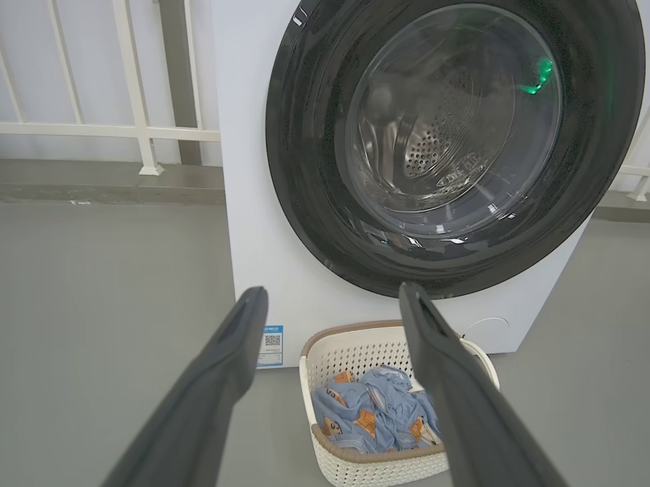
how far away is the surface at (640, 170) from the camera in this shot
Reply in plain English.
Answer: The surface at (640, 170) sits 133.0 cm from the camera.
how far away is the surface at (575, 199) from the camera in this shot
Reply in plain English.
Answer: The surface at (575, 199) sits 44.4 cm from the camera.
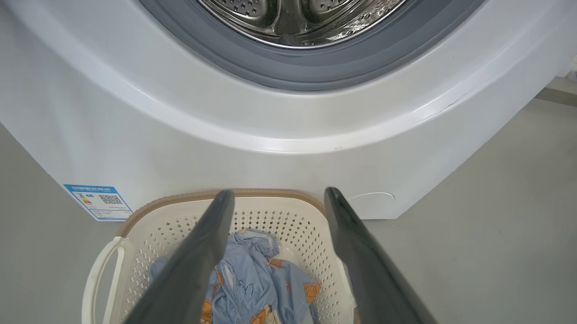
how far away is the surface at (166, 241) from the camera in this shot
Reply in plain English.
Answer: The surface at (166, 241) sits 32.9 cm from the camera.
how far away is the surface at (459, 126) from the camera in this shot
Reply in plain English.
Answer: The surface at (459, 126) sits 27.8 cm from the camera.
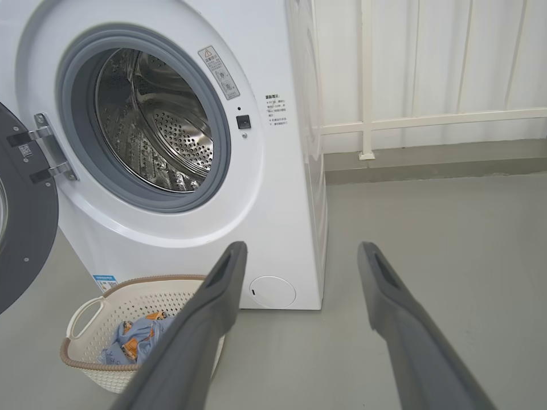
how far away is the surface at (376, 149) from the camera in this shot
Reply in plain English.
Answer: The surface at (376, 149) sits 131.6 cm from the camera.
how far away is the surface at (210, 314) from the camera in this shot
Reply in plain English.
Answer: The surface at (210, 314) sits 7.1 cm from the camera.
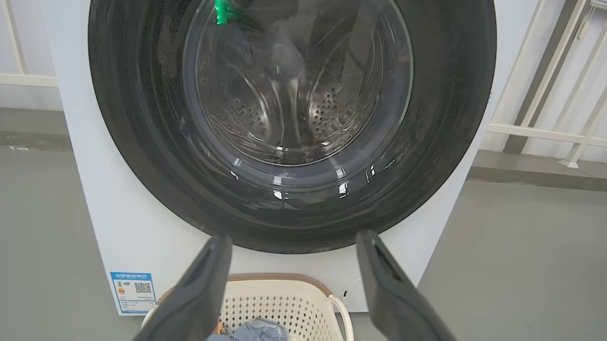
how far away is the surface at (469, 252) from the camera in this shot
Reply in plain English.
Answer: The surface at (469, 252) sits 90.6 cm from the camera.
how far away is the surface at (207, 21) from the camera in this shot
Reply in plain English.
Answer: The surface at (207, 21) sits 37.1 cm from the camera.
